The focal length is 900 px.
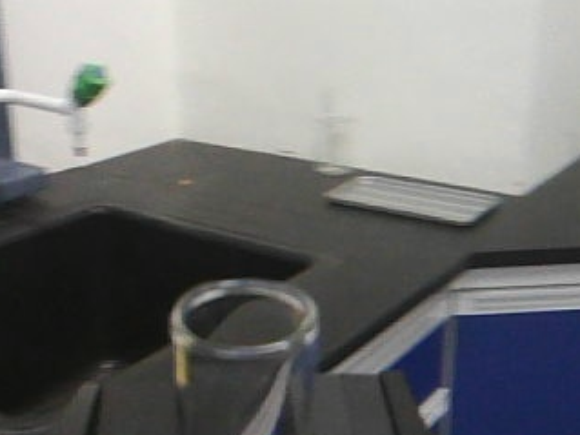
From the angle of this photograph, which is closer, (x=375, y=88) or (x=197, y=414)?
(x=197, y=414)

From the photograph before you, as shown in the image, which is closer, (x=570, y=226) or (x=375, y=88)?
(x=570, y=226)

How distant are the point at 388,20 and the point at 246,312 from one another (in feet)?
4.677

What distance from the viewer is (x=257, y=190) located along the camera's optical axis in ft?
4.772

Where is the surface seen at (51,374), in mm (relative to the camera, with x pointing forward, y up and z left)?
(1315, -233, 353)

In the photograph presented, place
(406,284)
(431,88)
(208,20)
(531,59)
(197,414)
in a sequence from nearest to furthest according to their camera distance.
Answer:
(197,414) → (406,284) → (531,59) → (431,88) → (208,20)

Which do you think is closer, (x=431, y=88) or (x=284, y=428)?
(x=284, y=428)

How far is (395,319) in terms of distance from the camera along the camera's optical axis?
1.037 meters

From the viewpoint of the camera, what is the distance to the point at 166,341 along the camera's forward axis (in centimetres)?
132.5

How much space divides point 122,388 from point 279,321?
0.070ft

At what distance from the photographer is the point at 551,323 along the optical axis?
4.207 ft

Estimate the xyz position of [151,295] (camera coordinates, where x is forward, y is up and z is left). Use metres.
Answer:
(1.330, -0.118, 0.207)

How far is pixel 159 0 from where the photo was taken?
5.560ft

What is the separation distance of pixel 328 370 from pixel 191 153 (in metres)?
0.834

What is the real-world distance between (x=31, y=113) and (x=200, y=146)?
368 millimetres

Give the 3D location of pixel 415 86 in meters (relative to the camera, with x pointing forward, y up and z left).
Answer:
(1.493, 0.215, -0.205)

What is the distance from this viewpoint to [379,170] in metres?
1.572

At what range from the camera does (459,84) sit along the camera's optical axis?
145.4 centimetres

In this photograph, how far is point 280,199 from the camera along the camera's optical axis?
1.412m

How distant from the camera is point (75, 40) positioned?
1.536m

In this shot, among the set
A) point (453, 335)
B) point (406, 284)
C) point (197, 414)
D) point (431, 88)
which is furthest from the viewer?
point (431, 88)

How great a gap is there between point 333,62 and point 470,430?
65.4 cm

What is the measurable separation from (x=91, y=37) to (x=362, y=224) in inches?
24.35
